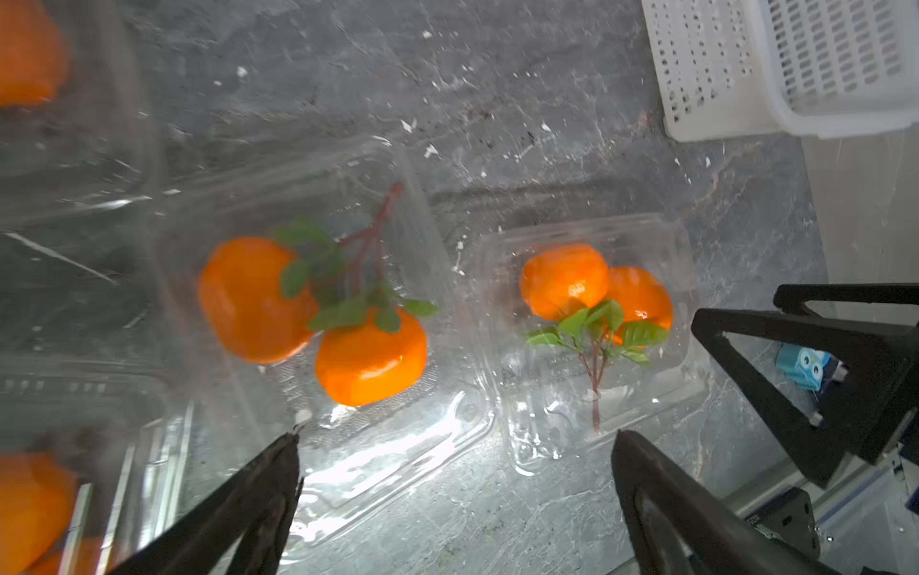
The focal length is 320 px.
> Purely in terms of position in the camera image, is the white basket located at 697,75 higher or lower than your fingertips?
In the camera image, the white basket located at 697,75 appears higher than the fingertips.
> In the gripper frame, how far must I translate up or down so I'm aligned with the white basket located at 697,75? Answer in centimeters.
Go 10.7 cm up.
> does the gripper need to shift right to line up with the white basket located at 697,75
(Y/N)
Y
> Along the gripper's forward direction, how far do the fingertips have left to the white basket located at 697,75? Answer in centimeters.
It's 26.2 cm.
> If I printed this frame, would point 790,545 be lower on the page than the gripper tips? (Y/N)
Y.
